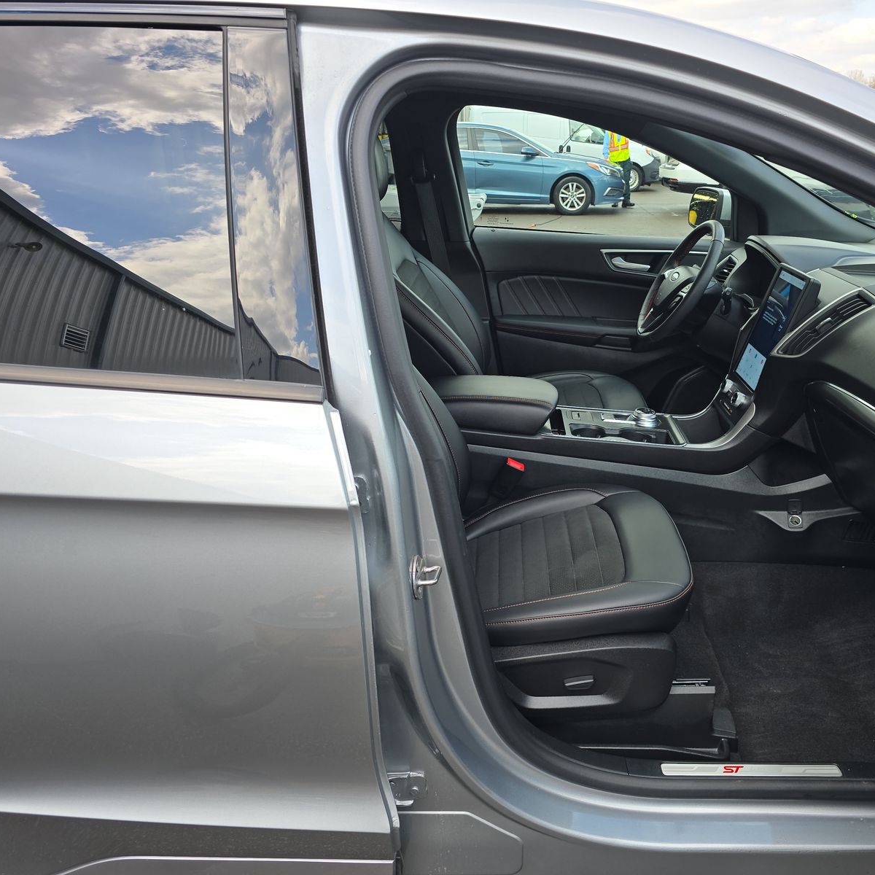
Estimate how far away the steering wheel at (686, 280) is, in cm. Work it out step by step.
Edges: (719, 222), (647, 339)
Real size ≈ 38.2 cm
Size in the image = √((719 - 647)² + (339 - 222)²) = 137 px
Focal length ≈ 780 px
Distance = focal length · real size / size in the image = 780 · 38.2 / 137 = 217.5 cm
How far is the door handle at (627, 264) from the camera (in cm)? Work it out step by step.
Edges: (609, 260), (648, 271)
Real size ≈ 12.7 cm
Size in the image = √((648 - 609)² + (271 - 260)²) = 41 px
Distance = focal length · real size / size in the image = 780 · 12.7 / 41 = 241.6 cm
